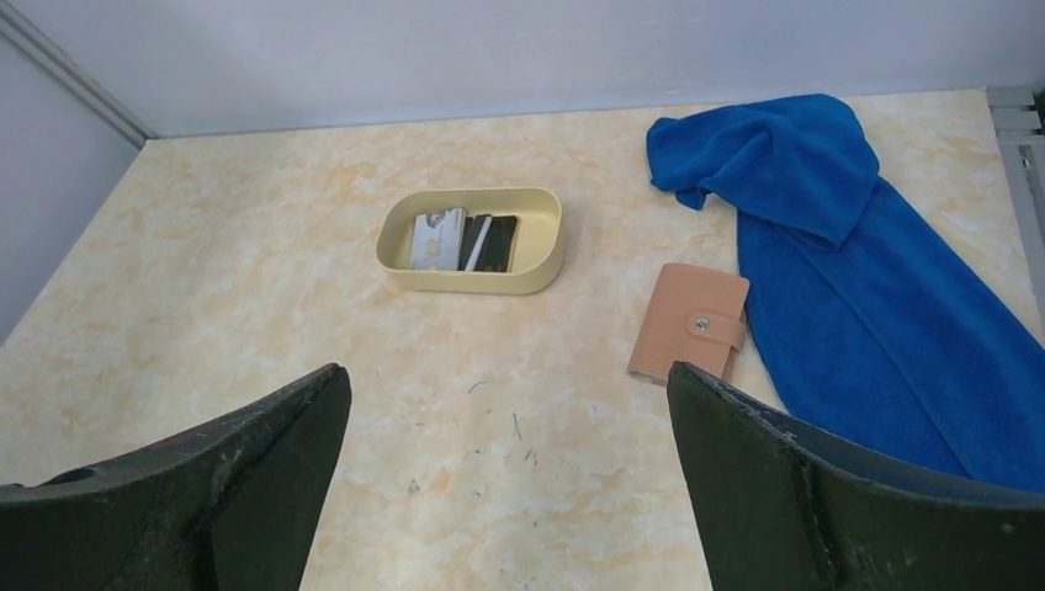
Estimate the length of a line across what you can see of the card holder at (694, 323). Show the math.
True size ≈ 7.7 cm
Edges: (646, 314), (742, 343)
Apparent size = √((742 - 646)² + (343 - 314)²) = 100 px
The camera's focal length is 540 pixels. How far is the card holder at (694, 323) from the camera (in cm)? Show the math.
Distance = focal length · true size / apparent size = 540 · 7.7 / 100 = 41.6 cm
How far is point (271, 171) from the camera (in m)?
0.722
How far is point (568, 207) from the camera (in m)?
0.548
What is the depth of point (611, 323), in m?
0.471
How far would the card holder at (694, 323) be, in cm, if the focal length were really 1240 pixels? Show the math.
Distance = focal length · true size / apparent size = 1240 · 7.7 / 100 = 95.5 cm
